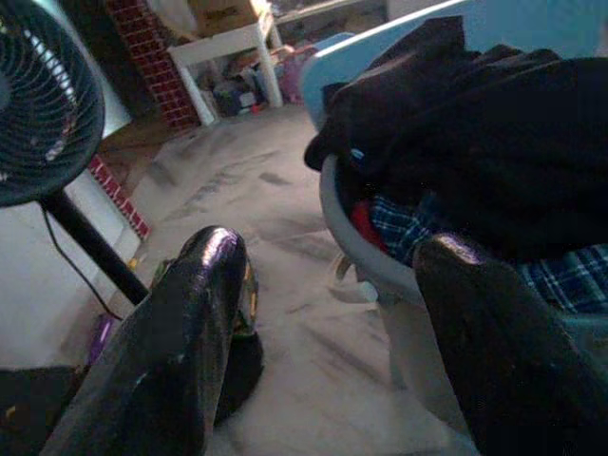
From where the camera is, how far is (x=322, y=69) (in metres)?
0.435

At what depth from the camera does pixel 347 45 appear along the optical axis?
42.9cm

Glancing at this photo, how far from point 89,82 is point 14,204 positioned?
0.592 ft

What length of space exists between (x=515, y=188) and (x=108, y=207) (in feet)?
4.165

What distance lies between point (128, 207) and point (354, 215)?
1191 mm

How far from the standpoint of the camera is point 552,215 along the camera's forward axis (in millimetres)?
196

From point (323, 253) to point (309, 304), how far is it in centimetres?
17.4

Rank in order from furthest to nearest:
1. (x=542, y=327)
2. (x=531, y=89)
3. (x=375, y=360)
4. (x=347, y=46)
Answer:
(x=375, y=360)
(x=347, y=46)
(x=531, y=89)
(x=542, y=327)

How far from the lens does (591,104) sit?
20.9 cm

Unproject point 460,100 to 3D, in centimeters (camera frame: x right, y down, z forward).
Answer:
(10.2, -8.8, 25.4)

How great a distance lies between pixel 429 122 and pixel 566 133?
8.2 centimetres

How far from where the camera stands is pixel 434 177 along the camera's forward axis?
250mm

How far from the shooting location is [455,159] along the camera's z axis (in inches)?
9.39

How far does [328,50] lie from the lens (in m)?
0.436

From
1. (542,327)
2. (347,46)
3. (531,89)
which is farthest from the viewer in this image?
(347,46)

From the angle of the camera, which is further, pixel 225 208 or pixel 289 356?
pixel 225 208

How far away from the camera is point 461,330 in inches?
3.04

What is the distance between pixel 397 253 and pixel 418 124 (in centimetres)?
9.2

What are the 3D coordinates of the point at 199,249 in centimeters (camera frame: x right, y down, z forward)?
(-2.4, 0.4, 8.6)

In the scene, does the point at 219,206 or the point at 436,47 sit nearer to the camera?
the point at 436,47

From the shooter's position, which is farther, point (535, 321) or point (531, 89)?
point (531, 89)

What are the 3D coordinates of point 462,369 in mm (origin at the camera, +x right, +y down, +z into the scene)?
(32, 29, 78)

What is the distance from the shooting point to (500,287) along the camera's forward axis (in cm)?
6.9
